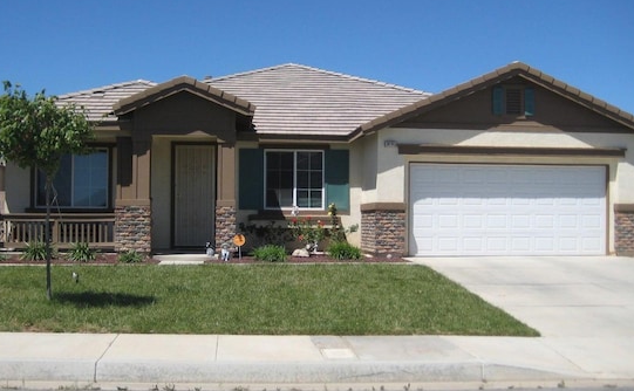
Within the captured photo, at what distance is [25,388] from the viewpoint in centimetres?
693

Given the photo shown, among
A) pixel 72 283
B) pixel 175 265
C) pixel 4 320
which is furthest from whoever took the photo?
pixel 175 265

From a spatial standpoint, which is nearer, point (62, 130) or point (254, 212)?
point (62, 130)

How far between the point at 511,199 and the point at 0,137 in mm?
11891

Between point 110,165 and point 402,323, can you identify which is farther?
point 110,165

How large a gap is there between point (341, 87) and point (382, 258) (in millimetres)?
7593

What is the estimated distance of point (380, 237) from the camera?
15428 millimetres

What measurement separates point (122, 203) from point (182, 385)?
8557 mm

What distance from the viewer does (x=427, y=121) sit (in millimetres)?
15919

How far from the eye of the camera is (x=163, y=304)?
33.2 feet

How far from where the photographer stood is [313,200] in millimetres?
17112

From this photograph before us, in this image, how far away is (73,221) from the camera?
49.8 ft

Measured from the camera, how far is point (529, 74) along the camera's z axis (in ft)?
52.0

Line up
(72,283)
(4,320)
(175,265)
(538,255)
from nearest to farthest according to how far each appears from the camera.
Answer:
(4,320) → (72,283) → (175,265) → (538,255)

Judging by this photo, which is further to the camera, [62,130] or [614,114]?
[614,114]

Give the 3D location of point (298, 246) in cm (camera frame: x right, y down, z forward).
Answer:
(-49, 134, 1675)

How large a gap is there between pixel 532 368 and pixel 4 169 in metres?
14.1

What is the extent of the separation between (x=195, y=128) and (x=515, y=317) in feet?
27.9

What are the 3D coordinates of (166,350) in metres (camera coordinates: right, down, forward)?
(-1.87, 1.94, 7.89)

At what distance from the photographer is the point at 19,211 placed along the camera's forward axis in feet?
53.7

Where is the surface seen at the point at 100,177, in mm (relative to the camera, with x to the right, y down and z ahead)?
(-5700, -478, 16609)

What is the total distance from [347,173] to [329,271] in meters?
4.67

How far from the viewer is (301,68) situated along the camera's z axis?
22039mm
